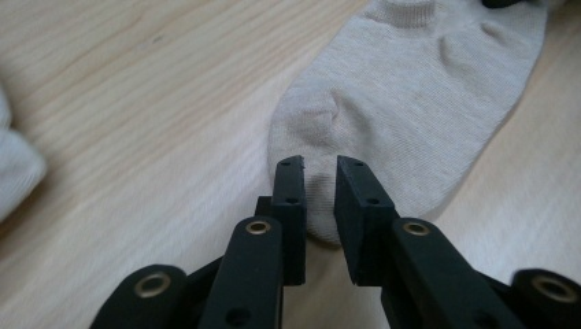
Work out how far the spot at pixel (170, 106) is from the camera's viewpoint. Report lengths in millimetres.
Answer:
133 mm
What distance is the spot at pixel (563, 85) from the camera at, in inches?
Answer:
5.3 in
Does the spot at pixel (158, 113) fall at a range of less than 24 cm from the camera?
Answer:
yes
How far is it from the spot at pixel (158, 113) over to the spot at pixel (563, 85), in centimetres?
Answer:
18.5 cm
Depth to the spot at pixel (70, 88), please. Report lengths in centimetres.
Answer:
13.9 cm
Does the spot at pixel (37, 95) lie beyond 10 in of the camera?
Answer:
no
